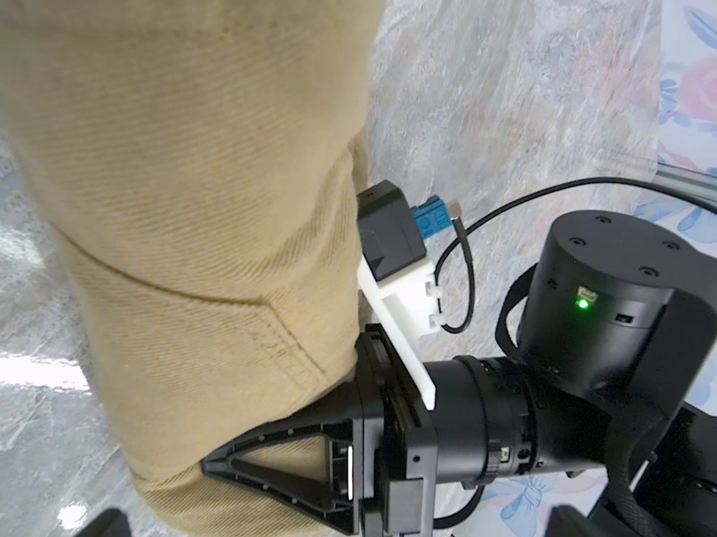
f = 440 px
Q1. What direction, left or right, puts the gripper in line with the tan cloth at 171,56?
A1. left

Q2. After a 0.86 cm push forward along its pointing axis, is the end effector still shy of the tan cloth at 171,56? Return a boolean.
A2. true

